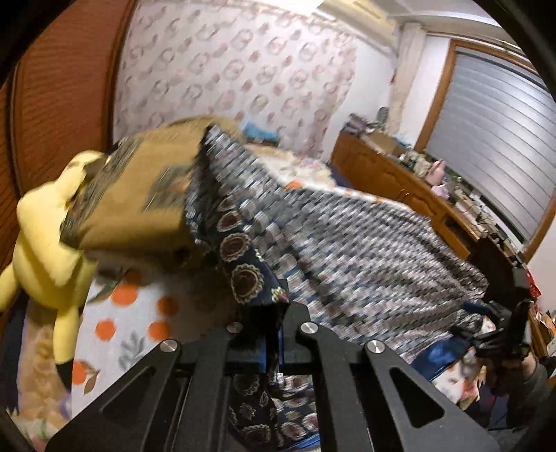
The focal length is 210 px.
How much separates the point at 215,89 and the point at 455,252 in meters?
2.198

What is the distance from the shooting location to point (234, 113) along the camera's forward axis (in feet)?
5.571

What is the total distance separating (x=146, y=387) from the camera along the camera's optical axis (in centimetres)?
4.7

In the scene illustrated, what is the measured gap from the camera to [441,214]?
108.5 cm

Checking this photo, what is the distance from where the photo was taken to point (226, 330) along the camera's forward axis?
0.076 m

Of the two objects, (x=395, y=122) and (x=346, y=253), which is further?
(x=395, y=122)

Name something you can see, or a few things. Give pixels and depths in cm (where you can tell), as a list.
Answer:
- folded tan cloth (139, 202): 17.0 cm
- yellow plush toy (45, 250)

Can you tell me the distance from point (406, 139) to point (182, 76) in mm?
2154

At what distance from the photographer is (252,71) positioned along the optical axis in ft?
4.863

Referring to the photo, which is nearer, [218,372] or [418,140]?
[218,372]

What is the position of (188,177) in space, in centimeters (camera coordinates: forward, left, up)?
(19.9, 8.3, 5.6)

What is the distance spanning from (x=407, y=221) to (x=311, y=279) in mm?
325

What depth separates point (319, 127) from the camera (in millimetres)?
1943

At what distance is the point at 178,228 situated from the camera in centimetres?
15.3

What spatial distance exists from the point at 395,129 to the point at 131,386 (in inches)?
94.85

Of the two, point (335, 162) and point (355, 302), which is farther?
point (335, 162)

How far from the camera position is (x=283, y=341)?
73 millimetres

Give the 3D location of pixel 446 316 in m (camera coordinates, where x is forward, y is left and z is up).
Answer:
(0.216, -0.252, -0.119)
